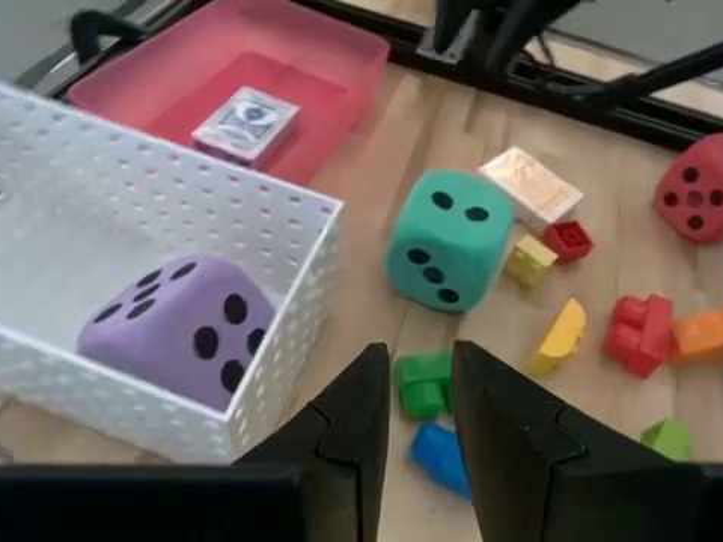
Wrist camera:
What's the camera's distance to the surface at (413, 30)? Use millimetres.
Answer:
631 millimetres, roughly.
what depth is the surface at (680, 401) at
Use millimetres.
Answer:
That's 375 millimetres.
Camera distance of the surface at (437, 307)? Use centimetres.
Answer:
Looks like 39.3 centimetres.
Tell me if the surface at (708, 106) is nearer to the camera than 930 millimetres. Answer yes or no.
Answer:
yes
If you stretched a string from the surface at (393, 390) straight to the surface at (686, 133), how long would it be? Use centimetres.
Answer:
50.3 centimetres or so.
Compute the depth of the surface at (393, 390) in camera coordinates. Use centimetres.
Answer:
Its depth is about 35.0 centimetres.
